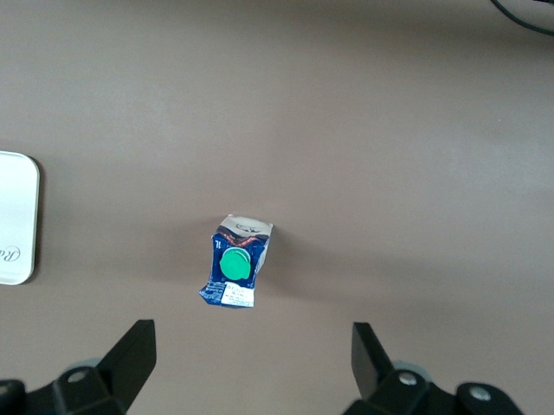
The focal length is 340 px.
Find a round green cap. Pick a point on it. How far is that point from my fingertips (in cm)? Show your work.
Where the fingertips would meet: at (257, 330), depth ≈ 16.4 cm
Round green cap: at (235, 261), depth ≈ 34.6 cm
Ahead = object depth - fingertip depth = 34.6 - 16.4 = 18.2 cm
Right of the fingertips ≈ -3.4 cm
Down from the fingertips ≈ -0.5 cm
Straight-line distance = sqrt(ahead^2 + right^2 + down^2) = sqrt(18.2^2 + (-3.4)^2 + (-0.5)^2) = 18.5 cm
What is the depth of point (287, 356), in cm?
57.5
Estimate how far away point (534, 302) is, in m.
0.561
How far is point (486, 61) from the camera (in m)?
0.523
